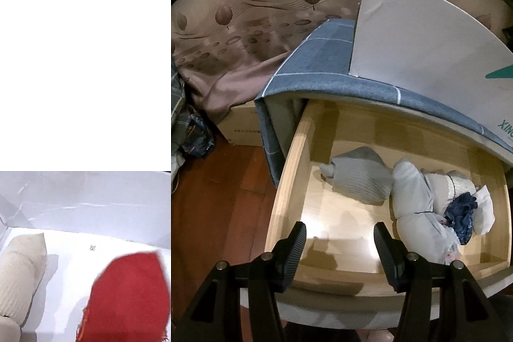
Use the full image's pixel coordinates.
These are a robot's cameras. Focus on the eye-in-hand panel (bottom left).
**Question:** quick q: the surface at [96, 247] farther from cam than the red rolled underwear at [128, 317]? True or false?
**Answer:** True

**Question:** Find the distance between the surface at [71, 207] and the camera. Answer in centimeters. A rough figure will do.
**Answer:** About 24 cm

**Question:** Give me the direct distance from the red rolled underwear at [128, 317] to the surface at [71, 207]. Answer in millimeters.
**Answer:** About 173 mm

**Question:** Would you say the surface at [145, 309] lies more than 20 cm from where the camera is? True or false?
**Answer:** False

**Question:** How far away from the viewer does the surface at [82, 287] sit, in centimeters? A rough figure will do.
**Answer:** About 22 cm

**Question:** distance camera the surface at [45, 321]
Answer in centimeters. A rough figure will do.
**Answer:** About 21 cm

